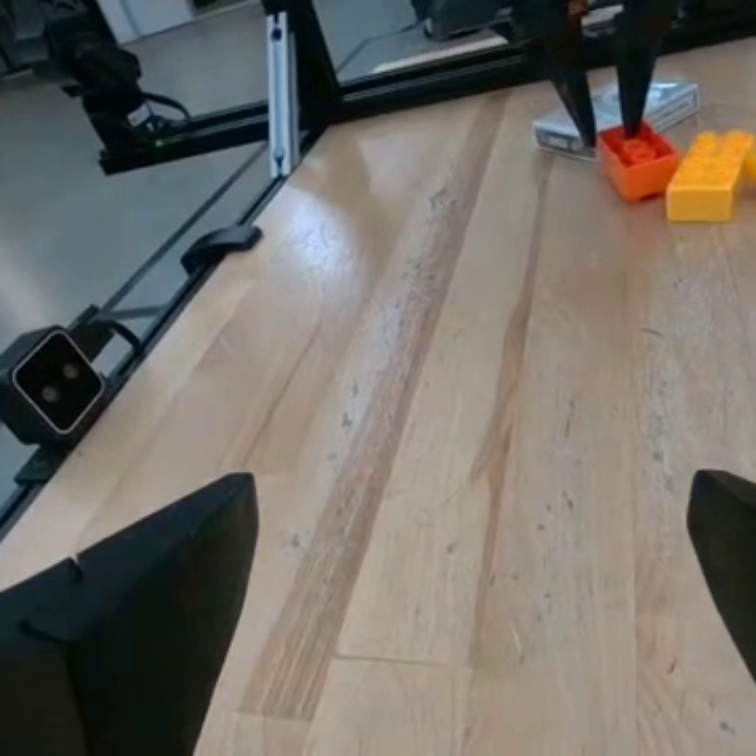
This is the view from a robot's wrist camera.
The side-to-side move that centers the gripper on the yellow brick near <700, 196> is 5.4 inches right.
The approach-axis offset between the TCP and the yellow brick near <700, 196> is 10.3 inches.
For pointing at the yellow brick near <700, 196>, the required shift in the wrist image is up.
